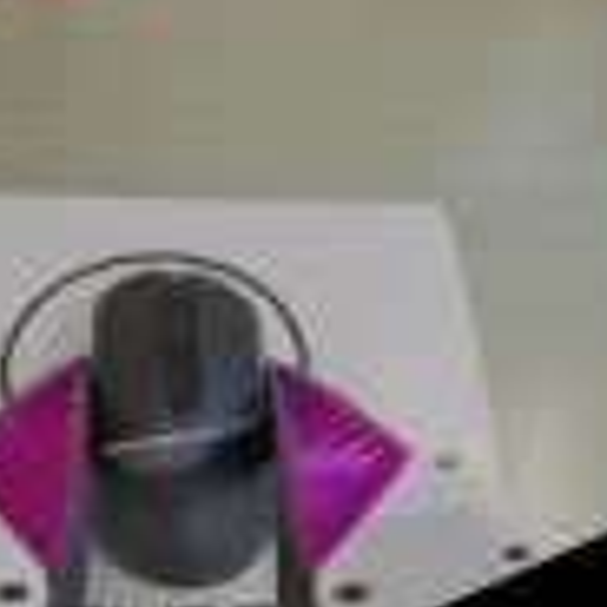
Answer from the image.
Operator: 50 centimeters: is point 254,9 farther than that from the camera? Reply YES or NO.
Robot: NO.
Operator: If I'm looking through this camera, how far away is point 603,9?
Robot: 38.0 centimeters.
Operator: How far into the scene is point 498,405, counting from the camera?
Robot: 22.9 centimeters.
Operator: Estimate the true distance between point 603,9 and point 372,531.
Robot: 45.2 centimeters.
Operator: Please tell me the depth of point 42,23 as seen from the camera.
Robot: 26.3 centimeters.
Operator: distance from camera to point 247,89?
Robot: 27.0 centimeters.
